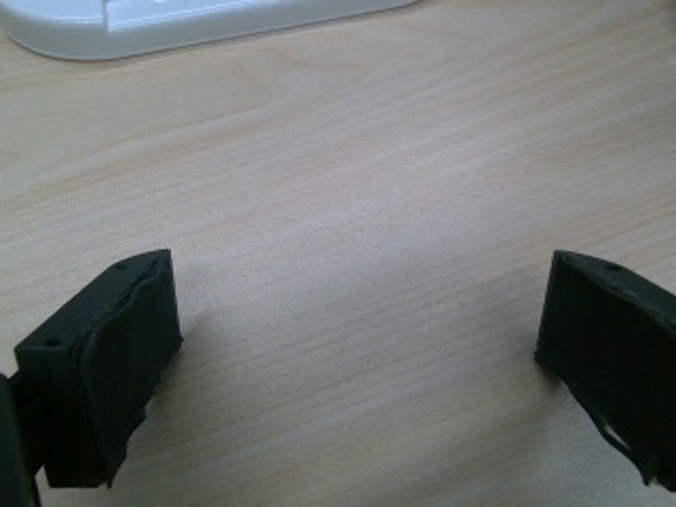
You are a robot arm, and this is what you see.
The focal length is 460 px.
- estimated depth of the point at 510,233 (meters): 0.12
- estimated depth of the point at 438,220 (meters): 0.12
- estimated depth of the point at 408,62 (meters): 0.15
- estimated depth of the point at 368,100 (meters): 0.14
